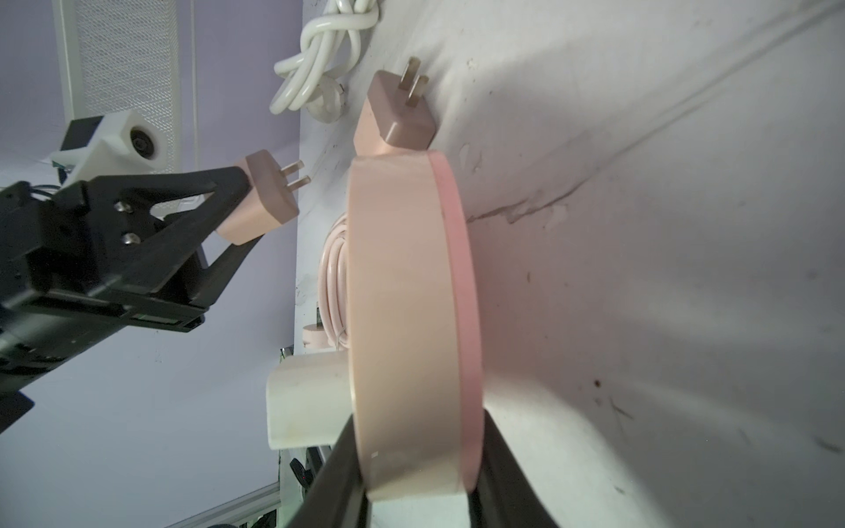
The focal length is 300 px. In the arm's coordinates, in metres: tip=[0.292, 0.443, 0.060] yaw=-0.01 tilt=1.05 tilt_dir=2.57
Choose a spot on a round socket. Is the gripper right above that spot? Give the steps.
Round socket: at (411, 297)
Spot straight below the gripper: (510, 394)
Error right in the image: about 0.022 m (measured parallel to the ground, though from here the point appears left of the landing spot)
Error up in the image: about 0.041 m
Image right, in the arm's axes = (cos(yaw), sin(yaw)) = (cos(-0.01), sin(-0.01)) = (1.000, -0.010)
Image up, in the arm's axes = (-sin(yaw), cos(yaw)) = (0.010, 1.000)
Move = error right * image right + error up * image up = 0.022 * (1.000, -0.010) + 0.041 * (0.010, 1.000) = (0.022, 0.041) m
Goal = tip + move = (0.292, 0.443) + (0.022, 0.041) = (0.314, 0.484) m
Length of the move = sqrt(0.022^2 + 0.041^2) = 0.047 m
Lined up (within 0.02 m)? 0.047 >= 0.02, so no
